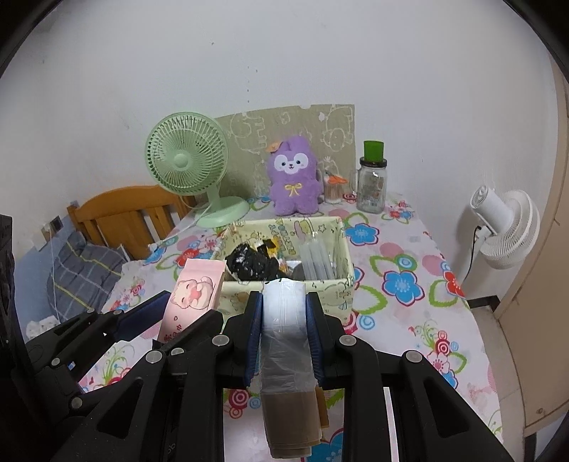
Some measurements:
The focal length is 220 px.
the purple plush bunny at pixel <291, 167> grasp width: 12 centimetres
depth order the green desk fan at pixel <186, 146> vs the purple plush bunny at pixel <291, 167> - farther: the purple plush bunny
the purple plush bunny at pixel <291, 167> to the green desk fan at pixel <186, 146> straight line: 27 centimetres
